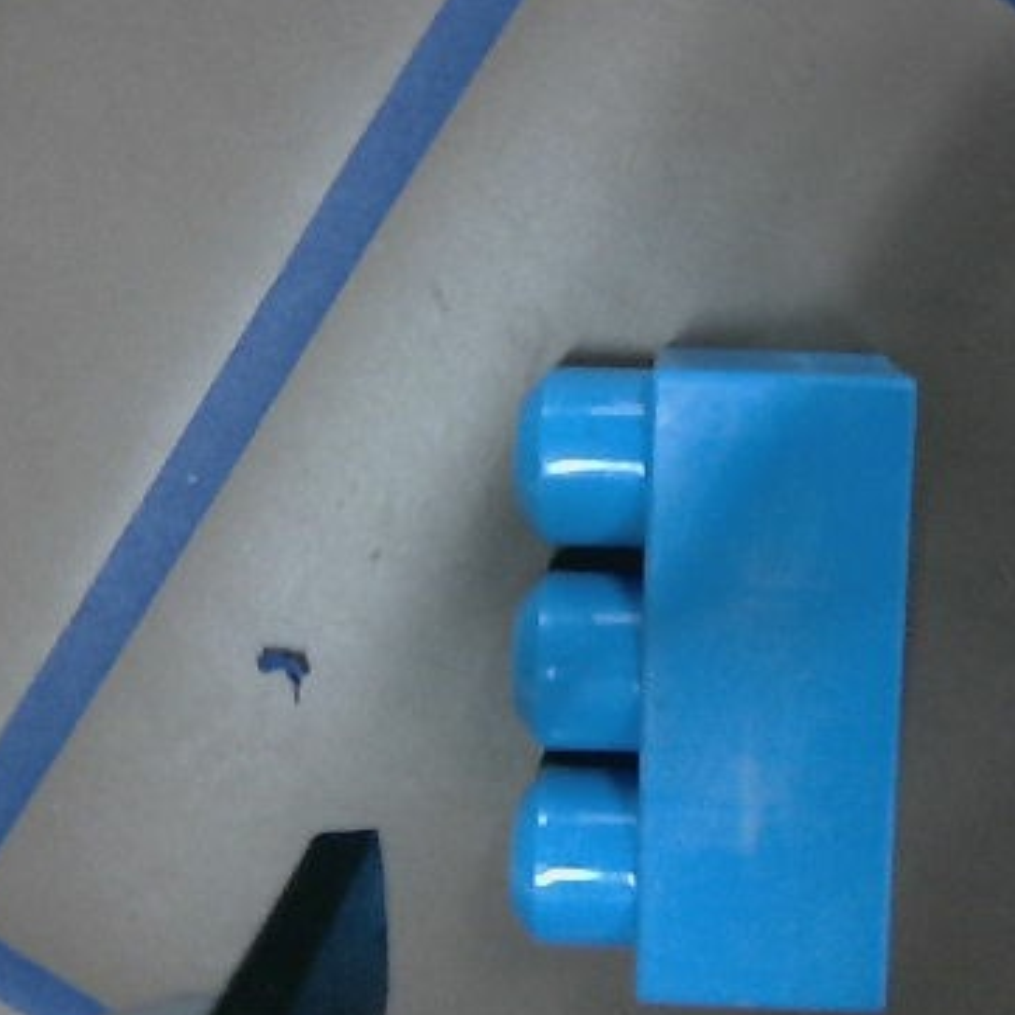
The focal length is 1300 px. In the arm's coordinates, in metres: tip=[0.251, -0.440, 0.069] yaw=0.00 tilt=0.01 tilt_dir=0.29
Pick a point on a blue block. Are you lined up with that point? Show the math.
Blue block: pixel (733, 671)
Where the gripper would land: (774, 762)
Offset right in the image ≈ -0.005 m
Offset up in the image ≈ 0.013 m
Image right, in the arm's axes = (cos(yaw), sin(yaw)) = (cos(0.00), sin(0.00)) = (1.000, 0.000)
Image up, in the arm's axes = (-sin(yaw), cos(yaw)) = (0.000, 1.000)
Move = offset right × image right + offset up × image up = -0.005 × (1.000, 0.000) + 0.013 × (0.000, 1.000) = (-0.005, 0.013) m
New position = tip + move = (0.251, -0.440) + (-0.005, 0.013) = (0.246, -0.427) m
Length of the move = √((-0.005)² + 0.013²) = 0.014 m
Lined up (within 0.02 m)? 0.014 < 0.02, so yes
